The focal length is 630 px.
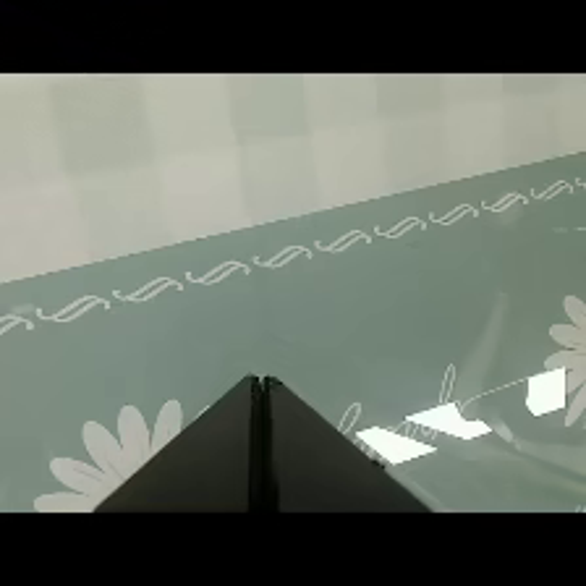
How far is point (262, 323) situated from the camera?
0.319 meters

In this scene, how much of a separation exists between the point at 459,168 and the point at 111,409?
0.222m

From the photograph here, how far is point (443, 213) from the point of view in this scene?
346 mm

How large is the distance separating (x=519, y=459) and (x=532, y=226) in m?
0.150

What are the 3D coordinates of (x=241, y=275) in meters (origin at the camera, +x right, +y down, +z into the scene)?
(-0.015, -0.013, 0.309)

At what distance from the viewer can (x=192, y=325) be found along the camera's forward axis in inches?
12.01

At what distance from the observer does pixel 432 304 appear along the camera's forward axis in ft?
1.165

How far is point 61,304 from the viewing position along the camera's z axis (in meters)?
0.280

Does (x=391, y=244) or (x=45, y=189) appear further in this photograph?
(x=391, y=244)

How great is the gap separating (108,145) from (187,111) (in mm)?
39

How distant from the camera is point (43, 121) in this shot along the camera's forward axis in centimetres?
26.3

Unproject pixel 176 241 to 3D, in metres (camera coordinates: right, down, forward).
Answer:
(-0.045, -0.029, 0.294)

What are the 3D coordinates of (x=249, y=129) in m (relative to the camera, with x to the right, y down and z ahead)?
(-0.011, -0.082, 0.296)

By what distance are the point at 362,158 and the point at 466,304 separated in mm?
109

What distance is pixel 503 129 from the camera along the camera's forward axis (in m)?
0.348

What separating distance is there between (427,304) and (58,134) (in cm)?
21.1

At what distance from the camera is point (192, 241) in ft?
0.973

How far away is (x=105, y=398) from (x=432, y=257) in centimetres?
18.9

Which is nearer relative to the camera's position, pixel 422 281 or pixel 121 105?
pixel 121 105

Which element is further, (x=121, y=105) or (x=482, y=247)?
(x=482, y=247)

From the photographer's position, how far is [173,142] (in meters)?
0.284
